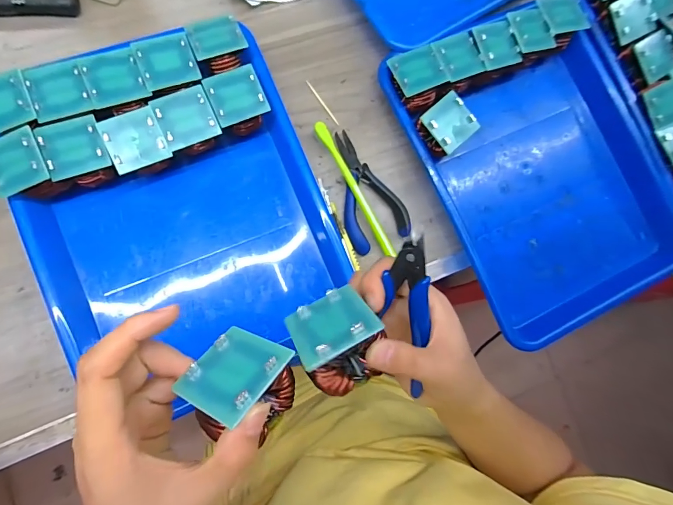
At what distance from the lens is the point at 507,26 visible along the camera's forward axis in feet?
1.23

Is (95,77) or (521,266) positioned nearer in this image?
(95,77)

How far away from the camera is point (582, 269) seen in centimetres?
40.6

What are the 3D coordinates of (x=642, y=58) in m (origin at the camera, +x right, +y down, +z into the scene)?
(0.340, -0.216, 0.406)

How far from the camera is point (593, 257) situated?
1.348ft

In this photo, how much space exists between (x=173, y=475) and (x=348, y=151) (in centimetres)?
30.9

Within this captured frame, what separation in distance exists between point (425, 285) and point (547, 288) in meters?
0.25

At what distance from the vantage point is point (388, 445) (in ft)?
1.12

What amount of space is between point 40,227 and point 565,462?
512 mm

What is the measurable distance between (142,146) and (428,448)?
37.7cm

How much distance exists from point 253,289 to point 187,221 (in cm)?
9.1

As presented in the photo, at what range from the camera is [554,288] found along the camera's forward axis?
1.296 feet

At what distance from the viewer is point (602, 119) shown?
0.42m

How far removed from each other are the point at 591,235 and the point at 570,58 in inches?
8.18

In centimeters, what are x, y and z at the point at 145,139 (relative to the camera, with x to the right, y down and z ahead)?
(-16.3, -9.7, 31.2)

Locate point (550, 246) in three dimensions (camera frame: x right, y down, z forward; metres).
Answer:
(0.235, -0.006, 0.401)

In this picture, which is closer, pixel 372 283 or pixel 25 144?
pixel 372 283

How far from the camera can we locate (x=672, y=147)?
0.40 metres

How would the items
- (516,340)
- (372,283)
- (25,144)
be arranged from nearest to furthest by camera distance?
1. (372,283)
2. (25,144)
3. (516,340)

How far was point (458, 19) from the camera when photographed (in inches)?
15.98

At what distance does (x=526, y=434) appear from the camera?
0.30 metres

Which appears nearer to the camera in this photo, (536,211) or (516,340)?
(516,340)

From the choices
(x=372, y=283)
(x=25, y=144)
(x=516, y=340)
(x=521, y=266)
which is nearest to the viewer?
(x=372, y=283)
